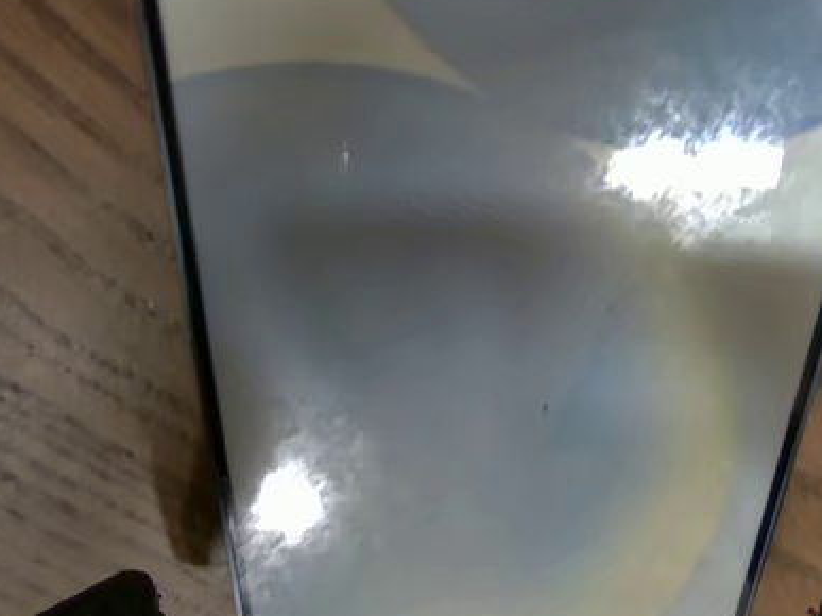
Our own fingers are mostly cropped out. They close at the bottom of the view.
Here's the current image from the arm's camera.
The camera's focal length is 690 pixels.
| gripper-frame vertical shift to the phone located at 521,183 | 56 mm up |
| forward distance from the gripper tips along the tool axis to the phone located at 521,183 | 10 mm |
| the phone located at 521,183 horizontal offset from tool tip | 3 mm right |
